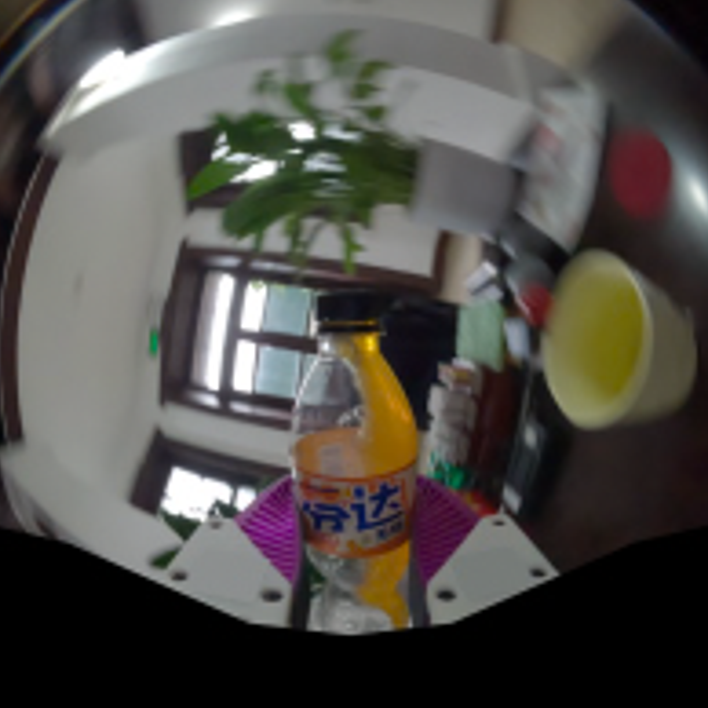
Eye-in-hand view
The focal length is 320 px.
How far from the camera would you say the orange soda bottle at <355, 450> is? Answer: 0.10 m.
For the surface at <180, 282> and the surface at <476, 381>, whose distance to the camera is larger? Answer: The surface at <180, 282>.
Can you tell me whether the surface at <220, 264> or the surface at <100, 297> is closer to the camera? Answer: The surface at <100, 297>.
